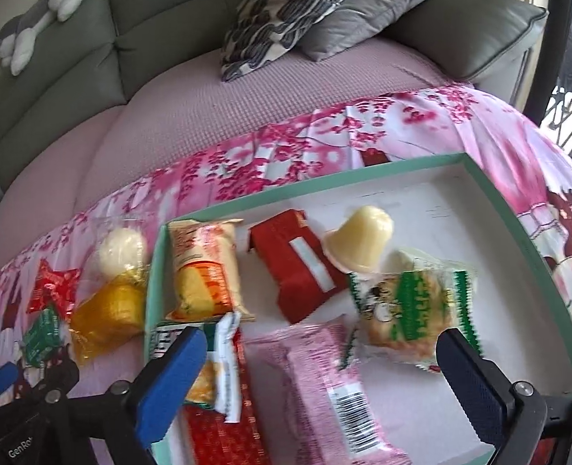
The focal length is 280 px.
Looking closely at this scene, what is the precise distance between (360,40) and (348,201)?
0.39m

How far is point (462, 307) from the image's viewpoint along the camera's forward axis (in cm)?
12.4

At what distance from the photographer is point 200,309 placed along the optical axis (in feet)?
0.57

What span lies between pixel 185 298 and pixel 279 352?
0.247 ft

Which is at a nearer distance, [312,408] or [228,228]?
[312,408]

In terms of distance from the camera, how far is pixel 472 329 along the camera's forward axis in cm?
11.3

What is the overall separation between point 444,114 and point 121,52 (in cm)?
96.5

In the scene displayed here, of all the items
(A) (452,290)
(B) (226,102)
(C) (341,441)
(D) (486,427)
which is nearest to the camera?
(D) (486,427)

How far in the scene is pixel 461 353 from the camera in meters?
0.07

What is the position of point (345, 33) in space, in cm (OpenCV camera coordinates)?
(9.4, -36.1, 39.7)

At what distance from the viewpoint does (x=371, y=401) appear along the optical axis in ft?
0.47

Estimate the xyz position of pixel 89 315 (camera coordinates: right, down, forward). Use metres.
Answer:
(-0.169, 0.065, 0.183)

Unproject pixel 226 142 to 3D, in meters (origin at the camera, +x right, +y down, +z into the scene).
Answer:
(-0.081, -0.121, 0.356)

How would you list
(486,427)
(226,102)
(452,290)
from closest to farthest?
(486,427), (452,290), (226,102)

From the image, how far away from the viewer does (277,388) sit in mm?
164

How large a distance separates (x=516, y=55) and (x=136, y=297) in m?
0.69

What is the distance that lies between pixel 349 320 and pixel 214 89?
1.450 ft

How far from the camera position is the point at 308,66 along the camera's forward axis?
41.7 centimetres

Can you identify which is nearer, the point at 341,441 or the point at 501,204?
the point at 341,441

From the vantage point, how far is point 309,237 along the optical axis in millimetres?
200

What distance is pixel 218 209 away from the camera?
237 mm

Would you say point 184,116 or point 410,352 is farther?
point 184,116

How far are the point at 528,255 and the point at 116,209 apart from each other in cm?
45.6
